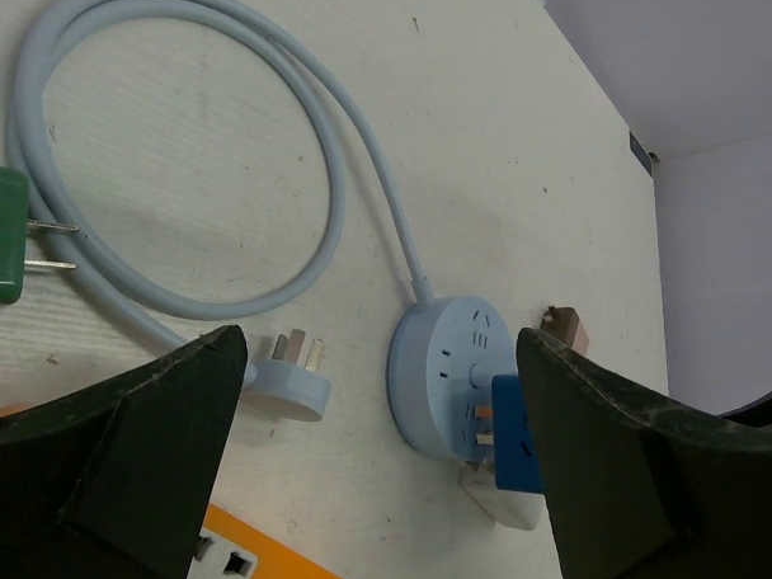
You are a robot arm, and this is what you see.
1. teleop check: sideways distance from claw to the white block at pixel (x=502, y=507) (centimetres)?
Should be 7.4 cm right.
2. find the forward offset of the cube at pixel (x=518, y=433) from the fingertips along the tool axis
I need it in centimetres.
It's 2.1 cm.
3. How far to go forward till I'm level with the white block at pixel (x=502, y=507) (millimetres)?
10 mm or so.
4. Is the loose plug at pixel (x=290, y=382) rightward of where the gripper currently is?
no
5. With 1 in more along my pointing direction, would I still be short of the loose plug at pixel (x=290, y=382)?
no
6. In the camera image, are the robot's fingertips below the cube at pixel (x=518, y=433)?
No.
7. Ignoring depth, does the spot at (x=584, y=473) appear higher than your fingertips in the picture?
No.
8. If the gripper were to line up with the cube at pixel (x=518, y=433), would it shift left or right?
Confirmed: right.
